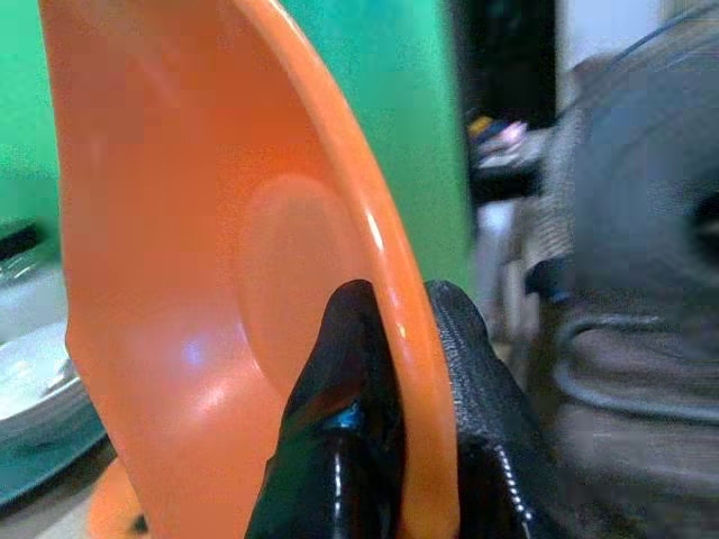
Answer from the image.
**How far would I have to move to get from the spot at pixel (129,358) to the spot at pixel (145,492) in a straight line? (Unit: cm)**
Just about 5.1 cm.

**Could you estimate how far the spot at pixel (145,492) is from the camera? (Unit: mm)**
The camera is 173 mm from the spot at pixel (145,492).

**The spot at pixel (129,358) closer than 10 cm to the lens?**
No.

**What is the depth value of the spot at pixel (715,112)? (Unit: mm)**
524 mm.

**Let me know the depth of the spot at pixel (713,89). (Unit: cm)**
About 51.7 cm.

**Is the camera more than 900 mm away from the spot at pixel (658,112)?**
No.

